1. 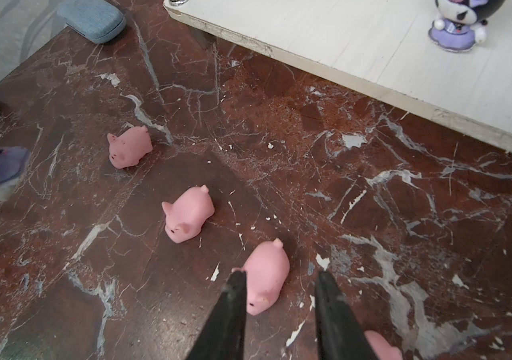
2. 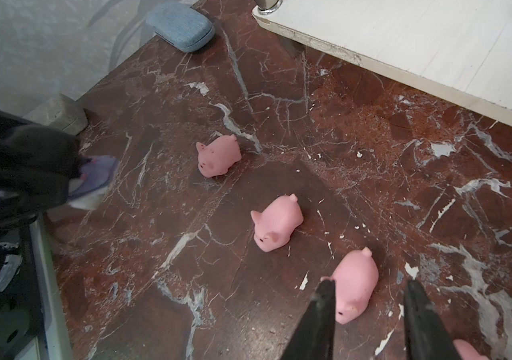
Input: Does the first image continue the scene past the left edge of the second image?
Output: No.
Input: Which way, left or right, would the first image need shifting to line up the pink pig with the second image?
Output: Right.
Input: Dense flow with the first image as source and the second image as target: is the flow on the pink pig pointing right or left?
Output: Right.
